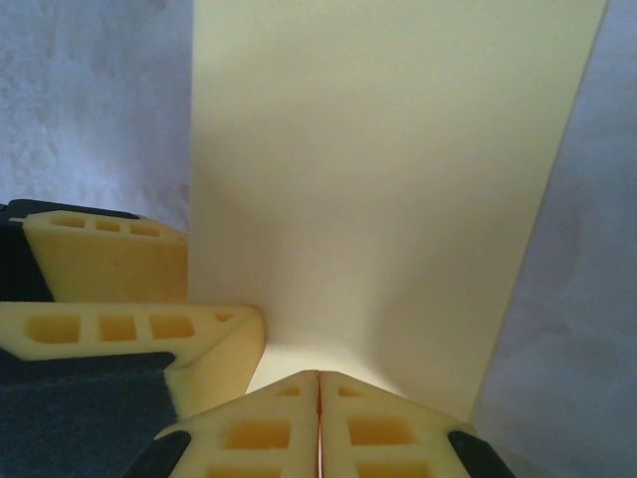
Range to the paper located at (387, 168)?

About 3.5 inches

Range to point (410, 321)?

About 3.6 inches

Range to point (81, 374)?

About 2.8 inches

